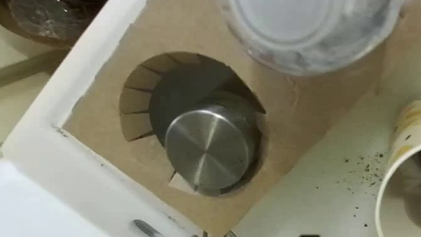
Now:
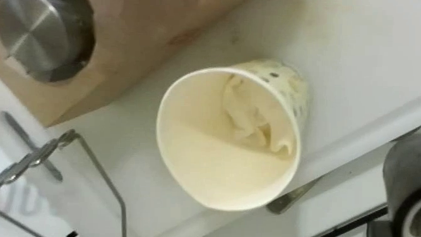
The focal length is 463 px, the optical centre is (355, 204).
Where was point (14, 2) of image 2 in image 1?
[183, 125]
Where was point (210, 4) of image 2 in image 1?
[391, 70]
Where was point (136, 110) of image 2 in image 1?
[278, 187]
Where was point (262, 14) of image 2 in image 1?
[406, 57]
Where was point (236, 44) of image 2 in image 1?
[380, 95]
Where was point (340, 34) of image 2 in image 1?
out of view
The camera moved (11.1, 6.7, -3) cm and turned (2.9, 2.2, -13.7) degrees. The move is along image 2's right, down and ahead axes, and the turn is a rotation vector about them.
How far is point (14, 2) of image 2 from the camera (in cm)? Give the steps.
Match in image 1: (183, 125)
Lens distortion: small
Without the rotation = (183, 125) rotated by (-2.9, -2.2, 13.7) degrees = (185, 107)
Disparity in x = 185 - 14 = 171 px
Pixels from centre = 185 - 355 = -170 px
Depth = (focal length * move right - pixels from centre * move ahead) / disparity = (463 * 11.1 - (-170) * (-3)) / 171 = (5139.3 - 510) / 171 = 4629.3 / 171 = 27.1 cm
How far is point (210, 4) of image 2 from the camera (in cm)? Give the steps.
Match in image 1: (391, 70)
Lens distortion: small
Without the rotation = (391, 70) rotated by (-2.9, -2.2, 13.7) degrees = (400, 105)
Disparity in x = 400 - 210 = 190 px
Pixels from centre = 400 - 355 = 45 px
Depth = (focal length * move right - pixels from centre * move ahead) / disparity = (463 * 11.1 - 45 * (-3)) / 190 = (5139.3 - (-135)) / 190 = 5274.3 / 190 = 27.8 cm
